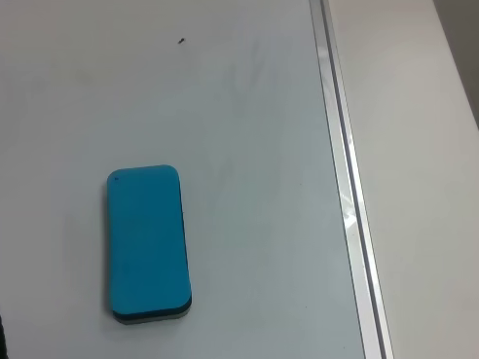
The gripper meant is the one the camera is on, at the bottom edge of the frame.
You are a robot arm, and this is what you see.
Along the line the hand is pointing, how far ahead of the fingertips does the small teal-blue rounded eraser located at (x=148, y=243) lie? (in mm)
Roughly 242 millimeters ahead of the tips.
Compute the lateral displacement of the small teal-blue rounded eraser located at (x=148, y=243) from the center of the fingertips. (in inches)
Looks like 2.4 inches left.
